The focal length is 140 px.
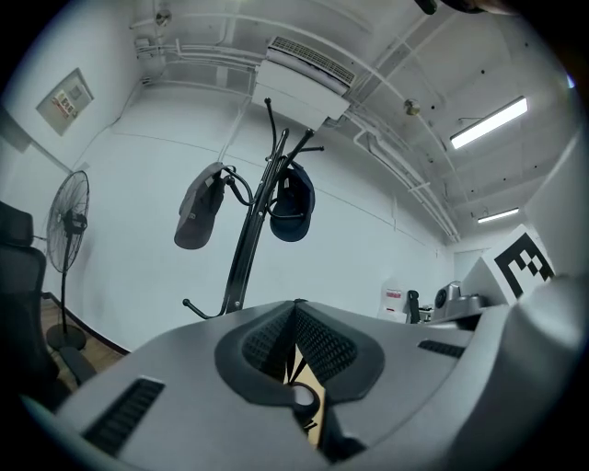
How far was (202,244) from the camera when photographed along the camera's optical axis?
1.299 ft

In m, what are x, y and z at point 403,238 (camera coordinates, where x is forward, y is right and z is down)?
(2.158, 1.998, 0.084)

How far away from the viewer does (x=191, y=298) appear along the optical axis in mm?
909

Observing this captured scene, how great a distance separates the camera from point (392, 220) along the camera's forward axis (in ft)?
6.850

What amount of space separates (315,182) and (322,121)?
768 millimetres

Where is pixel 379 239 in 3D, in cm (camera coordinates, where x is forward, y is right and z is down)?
(185.6, 125.7, 8.1)

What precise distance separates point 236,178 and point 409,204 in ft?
11.151

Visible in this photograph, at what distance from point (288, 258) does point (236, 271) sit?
95.0 centimetres

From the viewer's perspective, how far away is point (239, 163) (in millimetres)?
1251

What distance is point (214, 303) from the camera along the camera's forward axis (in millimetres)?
976

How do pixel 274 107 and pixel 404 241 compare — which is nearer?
pixel 274 107

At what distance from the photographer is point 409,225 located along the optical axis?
91.53 inches

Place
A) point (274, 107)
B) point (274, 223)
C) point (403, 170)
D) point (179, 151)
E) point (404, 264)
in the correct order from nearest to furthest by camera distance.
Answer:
point (274, 223) < point (179, 151) < point (274, 107) < point (403, 170) < point (404, 264)

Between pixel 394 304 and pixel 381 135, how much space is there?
7.494 feet

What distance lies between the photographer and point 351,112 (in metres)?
1.241

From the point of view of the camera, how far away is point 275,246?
4.116 feet

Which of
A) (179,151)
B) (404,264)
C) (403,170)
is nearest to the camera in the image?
(179,151)

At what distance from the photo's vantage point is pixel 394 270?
1.899 m

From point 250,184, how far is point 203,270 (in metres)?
0.877

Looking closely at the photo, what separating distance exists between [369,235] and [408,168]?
3.891 ft

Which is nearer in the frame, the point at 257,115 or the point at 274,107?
the point at 274,107

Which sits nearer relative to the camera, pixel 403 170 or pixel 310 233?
pixel 310 233

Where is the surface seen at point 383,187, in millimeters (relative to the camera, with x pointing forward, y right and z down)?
(2139, 1571, -828)
